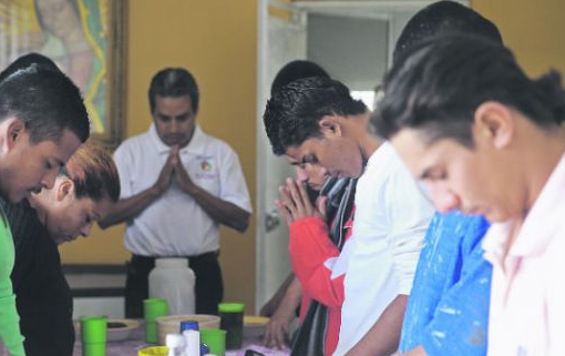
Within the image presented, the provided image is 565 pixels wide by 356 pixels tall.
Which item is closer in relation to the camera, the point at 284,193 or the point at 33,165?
the point at 33,165

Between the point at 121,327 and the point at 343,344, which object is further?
the point at 121,327

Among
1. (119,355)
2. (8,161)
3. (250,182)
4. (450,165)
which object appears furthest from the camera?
(250,182)

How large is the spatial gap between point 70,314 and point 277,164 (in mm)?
3068

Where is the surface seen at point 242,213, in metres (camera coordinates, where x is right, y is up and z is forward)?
(-0.18, -0.16, 4.42)

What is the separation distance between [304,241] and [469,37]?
4.20ft

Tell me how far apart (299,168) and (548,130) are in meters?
1.31

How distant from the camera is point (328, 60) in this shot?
226 inches

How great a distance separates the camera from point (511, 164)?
1099 mm

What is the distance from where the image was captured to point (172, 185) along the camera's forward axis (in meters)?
4.40

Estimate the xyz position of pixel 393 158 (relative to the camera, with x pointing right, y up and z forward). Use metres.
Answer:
(0.21, 0.04, 1.84)

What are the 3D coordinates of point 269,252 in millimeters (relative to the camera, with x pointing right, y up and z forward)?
(-65, -380, 4954)

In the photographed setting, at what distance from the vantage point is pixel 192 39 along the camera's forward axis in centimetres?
516

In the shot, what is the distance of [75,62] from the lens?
513 cm

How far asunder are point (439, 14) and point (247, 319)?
4.83ft

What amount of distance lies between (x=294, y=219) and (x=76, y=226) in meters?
0.58

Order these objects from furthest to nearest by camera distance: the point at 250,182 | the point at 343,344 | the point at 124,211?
1. the point at 250,182
2. the point at 124,211
3. the point at 343,344

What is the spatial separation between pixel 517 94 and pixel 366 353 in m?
0.94

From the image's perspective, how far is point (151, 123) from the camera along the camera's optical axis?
5122 millimetres

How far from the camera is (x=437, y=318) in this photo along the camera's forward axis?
138 centimetres

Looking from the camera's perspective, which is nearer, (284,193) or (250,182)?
(284,193)

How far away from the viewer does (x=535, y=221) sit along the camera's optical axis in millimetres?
1096

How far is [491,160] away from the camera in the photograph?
1095 mm
